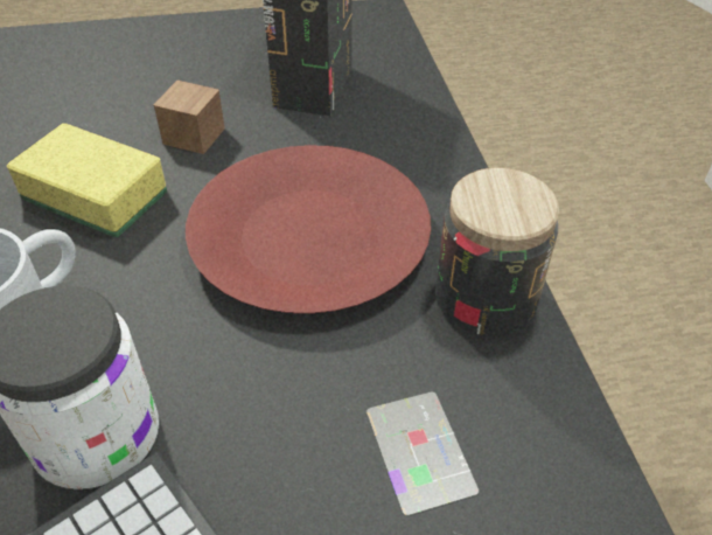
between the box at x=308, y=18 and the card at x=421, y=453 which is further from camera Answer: The box
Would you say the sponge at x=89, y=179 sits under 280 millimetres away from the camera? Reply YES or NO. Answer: NO
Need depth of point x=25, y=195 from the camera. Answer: About 689 millimetres
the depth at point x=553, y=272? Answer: About 1818 millimetres
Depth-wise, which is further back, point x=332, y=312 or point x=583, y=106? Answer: Point x=583, y=106
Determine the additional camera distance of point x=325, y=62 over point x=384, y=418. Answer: About 214 millimetres
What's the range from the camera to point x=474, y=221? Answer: About 518 millimetres
